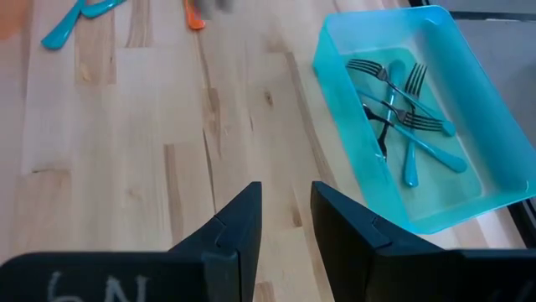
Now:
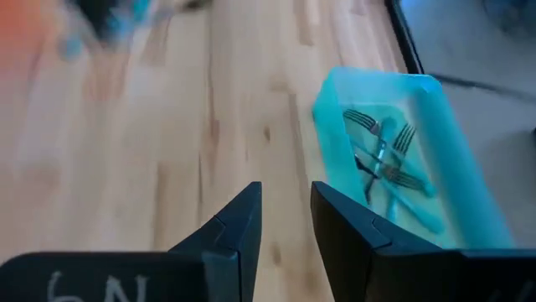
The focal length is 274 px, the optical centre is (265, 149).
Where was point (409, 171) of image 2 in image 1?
[424, 113]
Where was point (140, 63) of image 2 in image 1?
[127, 45]
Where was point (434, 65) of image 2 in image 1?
[442, 0]
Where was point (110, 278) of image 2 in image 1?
on the gripper
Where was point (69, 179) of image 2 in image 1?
[79, 172]
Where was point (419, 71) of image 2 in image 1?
[423, 3]
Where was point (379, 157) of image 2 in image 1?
[391, 103]
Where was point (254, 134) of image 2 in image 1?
[255, 100]
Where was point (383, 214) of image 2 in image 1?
[401, 161]
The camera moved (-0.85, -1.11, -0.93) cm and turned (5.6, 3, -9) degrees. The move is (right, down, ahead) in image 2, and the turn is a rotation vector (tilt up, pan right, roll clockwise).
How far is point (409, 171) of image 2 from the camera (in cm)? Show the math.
Match in image 1: (424, 113)
Lens distortion: small
With the camera's turn undone = (424, 113) rotated by (-5.6, -3, 9) degrees = (406, 164)
Shift in y = 164 - 171 = -7 px, too small to triangulate
Depth ≈ 38.6 cm
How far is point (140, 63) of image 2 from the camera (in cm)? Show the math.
Match in image 1: (127, 45)
Lens distortion: small
With the camera's turn undone = (127, 45) rotated by (-5.6, -3, 9) degrees = (130, 51)
Shift in y = 51 - 63 = -12 px
Pixels from centre = 51 - 149 = -98 px
Depth = (focal length * move down - pixels from centre * move ahead) / shift = (274 * (-1.11) - (-98) * (-0.93)) / (-12) = (-304.14 - 91.14) / (-12) = -395.28 / (-12) = 32.9 cm
